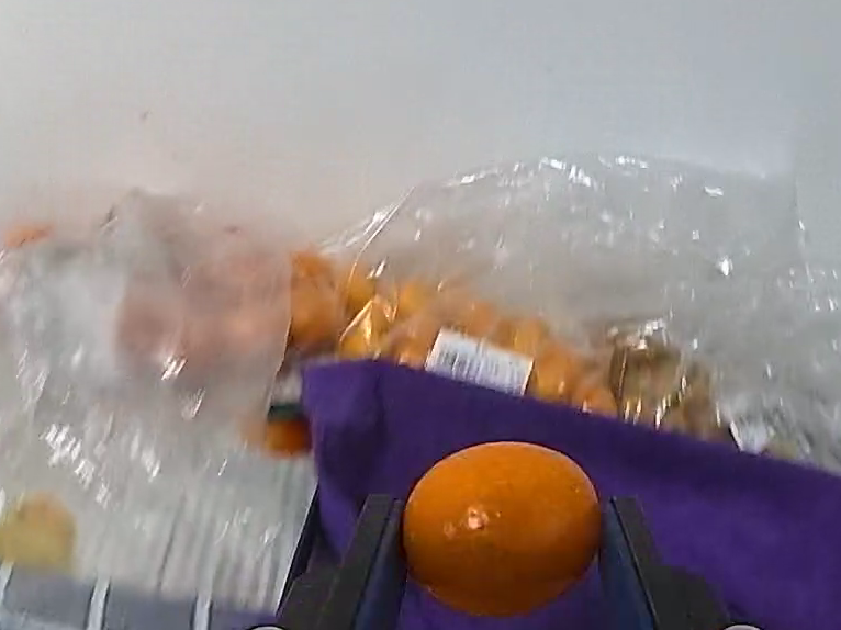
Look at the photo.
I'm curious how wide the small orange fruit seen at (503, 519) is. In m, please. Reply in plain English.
The estimated width of the small orange fruit seen at (503, 519) is 0.033 metres.
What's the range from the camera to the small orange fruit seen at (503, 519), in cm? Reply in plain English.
Along the camera's viewing axis, the small orange fruit seen at (503, 519) is 10.5 centimetres out.
